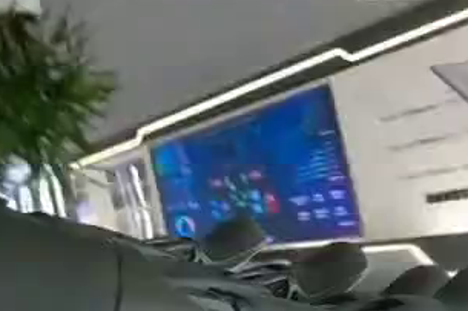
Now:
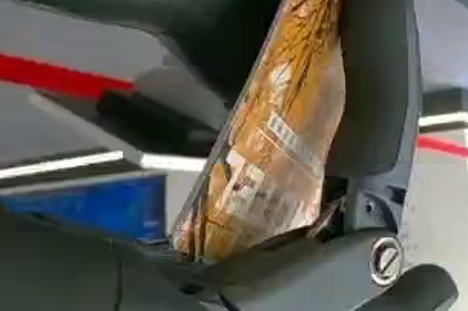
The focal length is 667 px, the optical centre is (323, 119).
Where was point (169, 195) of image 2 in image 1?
[338, 102]
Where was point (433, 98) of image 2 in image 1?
out of view
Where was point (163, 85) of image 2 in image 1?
out of view
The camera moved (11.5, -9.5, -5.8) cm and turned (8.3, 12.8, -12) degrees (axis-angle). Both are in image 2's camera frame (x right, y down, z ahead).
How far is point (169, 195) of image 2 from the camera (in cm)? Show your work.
Same point in image 1: (338, 102)
Lens distortion: small
With the camera's turn undone = (338, 102) rotated by (-8.3, -12.8, 12) degrees = (181, 187)
Shift in x = 181 - 169 = 12 px
Pixels from centre = 181 - 323 = -142 px
Depth = (focal length * move right - pixels from centre * move ahead) / shift = (667 * 11.5 - (-142) * (-5.8)) / 12 = (7670.5 - 823.6) / 12 = 6846.9 / 12 = 570.6 cm
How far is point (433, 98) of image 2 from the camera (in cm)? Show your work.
Same point in image 1: out of view, so can't triangulate
Depth ≈ 527.6 cm
